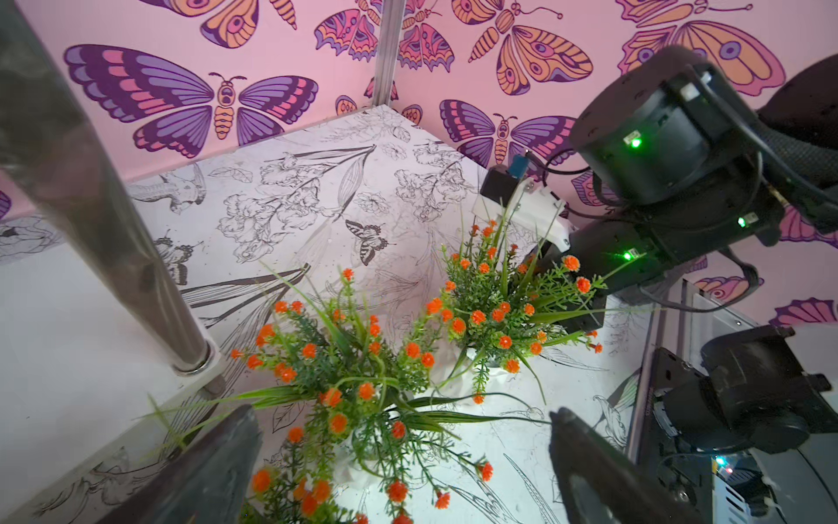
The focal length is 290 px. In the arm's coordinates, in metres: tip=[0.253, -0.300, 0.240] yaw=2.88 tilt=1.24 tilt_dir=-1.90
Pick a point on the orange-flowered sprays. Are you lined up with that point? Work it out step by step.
Orange-flowered sprays: at (363, 372)
Spot straight below the gripper: (354, 508)
Offset right in the picture ≈ -0.012 m, ignoring height (the point only appears right of the landing spot because of the viewpoint)
Offset up in the picture ≈ 0.048 m
Picture right, in the arm's axes = (cos(yaw), sin(yaw)) = (cos(2.88), sin(2.88)) = (-0.966, 0.259)
Picture up, in the arm's axes = (-sin(yaw), cos(yaw)) = (-0.259, -0.966)
Move = offset right × picture right + offset up × picture up = -0.012 × (-0.966, 0.259) + 0.048 × (-0.259, -0.966) = (-0.001, -0.049) m
New position = tip + move = (0.253, -0.300) + (-0.001, -0.049) = (0.252, -0.349) m
Distance to move = √((-0.001)² + (-0.049)²) = 0.049 m
Lined up (within 0.02 m)? 0.049 ≥ 0.02, so no
